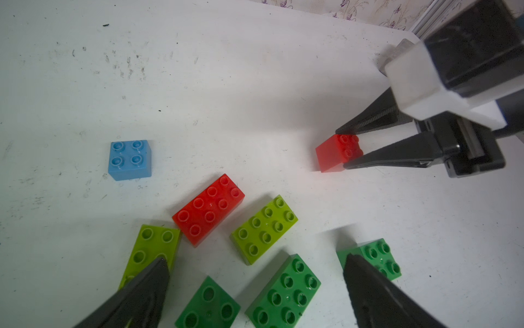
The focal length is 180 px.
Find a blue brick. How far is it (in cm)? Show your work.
Pixel: (129, 159)
Edges: (128, 141), (130, 179)
Size in pixels = sqrt((130 - 128)^2 + (179 - 141)^2) = 38 px
Actual size ≈ 3.6 cm
Distance = focal length * actual size / size in pixels = 180 * 3.6 / 38 = 17.1 cm
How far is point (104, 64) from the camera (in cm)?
24.8
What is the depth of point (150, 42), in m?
0.290
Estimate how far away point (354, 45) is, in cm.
46.7
